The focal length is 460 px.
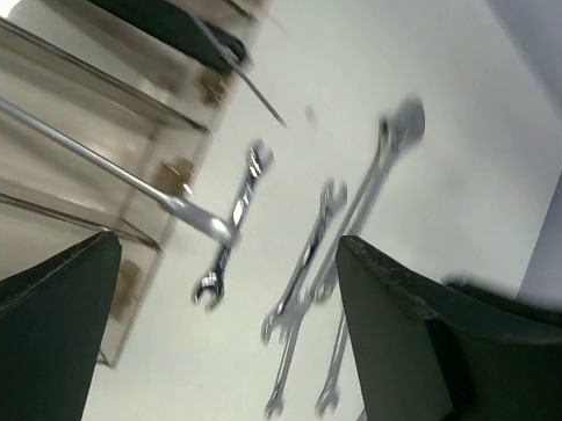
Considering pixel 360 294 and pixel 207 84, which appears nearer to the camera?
pixel 360 294

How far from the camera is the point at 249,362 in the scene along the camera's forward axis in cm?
43.6

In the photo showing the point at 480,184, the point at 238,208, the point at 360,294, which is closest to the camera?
the point at 360,294

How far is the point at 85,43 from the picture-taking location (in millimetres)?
276

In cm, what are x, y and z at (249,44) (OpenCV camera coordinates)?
(-2.6, -13.4, 35.9)

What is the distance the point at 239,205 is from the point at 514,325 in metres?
0.319

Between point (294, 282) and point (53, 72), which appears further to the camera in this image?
point (294, 282)

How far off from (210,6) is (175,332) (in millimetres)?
258

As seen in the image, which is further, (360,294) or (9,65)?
(9,65)

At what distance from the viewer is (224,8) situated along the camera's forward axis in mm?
314

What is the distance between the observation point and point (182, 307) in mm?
373

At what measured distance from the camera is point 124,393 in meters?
0.355

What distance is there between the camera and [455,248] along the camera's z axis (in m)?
0.649

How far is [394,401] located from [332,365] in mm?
445

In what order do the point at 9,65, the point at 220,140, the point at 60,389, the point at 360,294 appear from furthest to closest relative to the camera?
the point at 220,140 → the point at 9,65 → the point at 360,294 → the point at 60,389

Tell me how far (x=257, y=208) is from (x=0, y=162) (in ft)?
0.678

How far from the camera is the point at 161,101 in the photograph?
0.319 meters

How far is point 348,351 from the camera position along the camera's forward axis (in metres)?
0.536

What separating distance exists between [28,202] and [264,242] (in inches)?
8.07

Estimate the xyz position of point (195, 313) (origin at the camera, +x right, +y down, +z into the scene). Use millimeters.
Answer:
(-72, 87, 383)

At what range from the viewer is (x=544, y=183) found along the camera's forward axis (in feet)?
2.638

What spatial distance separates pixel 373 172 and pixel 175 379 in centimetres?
28.3

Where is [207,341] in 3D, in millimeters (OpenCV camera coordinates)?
(-65, 115, 398)
